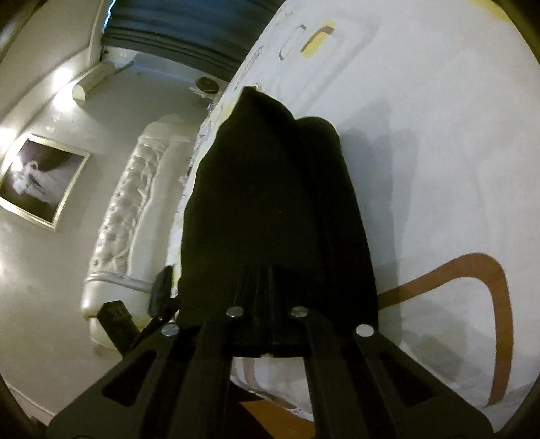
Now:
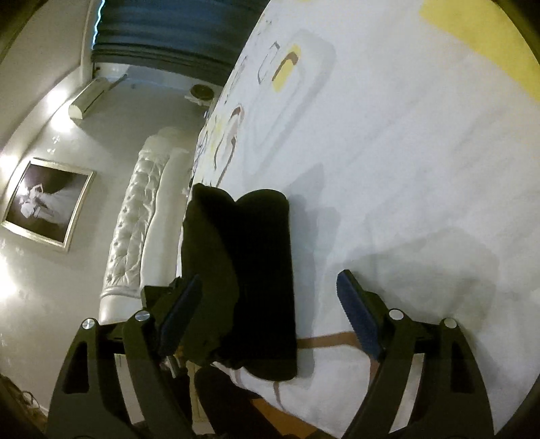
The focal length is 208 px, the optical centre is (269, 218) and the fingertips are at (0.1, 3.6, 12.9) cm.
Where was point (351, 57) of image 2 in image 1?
[399, 18]
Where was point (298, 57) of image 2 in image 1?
[334, 28]
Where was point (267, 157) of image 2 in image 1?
[302, 109]
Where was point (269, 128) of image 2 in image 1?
[302, 85]
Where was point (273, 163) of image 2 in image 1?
[313, 110]
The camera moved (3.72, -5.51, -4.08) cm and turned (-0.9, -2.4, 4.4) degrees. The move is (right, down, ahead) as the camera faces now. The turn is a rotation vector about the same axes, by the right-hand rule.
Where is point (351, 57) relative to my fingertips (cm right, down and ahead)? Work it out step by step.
In image 1: (399, 18)
Lens distortion: too large to triangulate
Depth ≈ 12.3 cm
Right of the camera ≈ 6.8 cm
Down from the camera ≈ -13.3 cm
Offset = (right, down, depth) - fingertips = (6.8, -13.3, 12.3) - (0.1, 3.6, 12.9) = (6.7, -16.9, -0.6) cm
If I closed now, would that point be between the fingertips? no
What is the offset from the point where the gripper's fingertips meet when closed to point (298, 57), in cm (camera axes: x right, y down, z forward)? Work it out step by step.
In image 1: (334, 28)
Lens distortion: too large to triangulate
Depth ≈ 21.5 cm
Right of the camera ≈ 3.9 cm
Down from the camera ≈ -21.5 cm
Offset = (right, down, depth) - fingertips = (3.9, -21.5, 21.5) - (0.1, 3.6, 12.9) = (3.8, -25.1, 8.6) cm
If I closed now, would that point be between the fingertips? no
